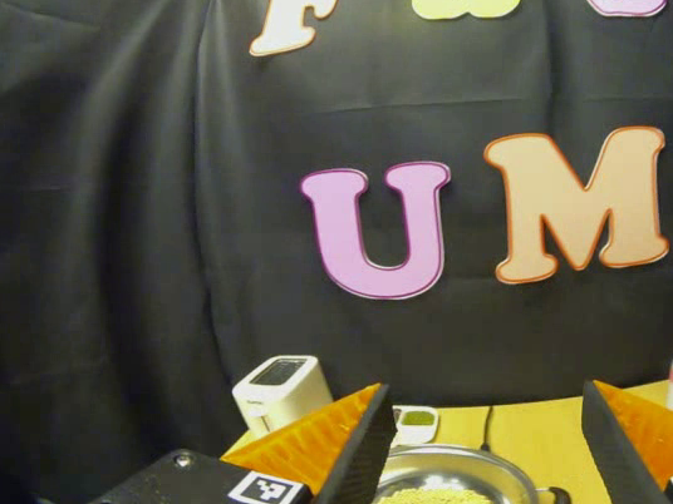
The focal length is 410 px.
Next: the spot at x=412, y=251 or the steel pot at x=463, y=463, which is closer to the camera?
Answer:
steel pot at x=463, y=463
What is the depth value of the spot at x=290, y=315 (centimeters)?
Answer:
88.3
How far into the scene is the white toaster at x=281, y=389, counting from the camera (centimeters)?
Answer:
68.3
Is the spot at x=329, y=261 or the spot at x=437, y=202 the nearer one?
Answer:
spot at x=437, y=202
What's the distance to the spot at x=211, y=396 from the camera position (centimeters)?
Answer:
83.8
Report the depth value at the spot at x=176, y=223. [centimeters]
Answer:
84.9
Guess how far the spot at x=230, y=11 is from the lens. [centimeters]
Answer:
82.7
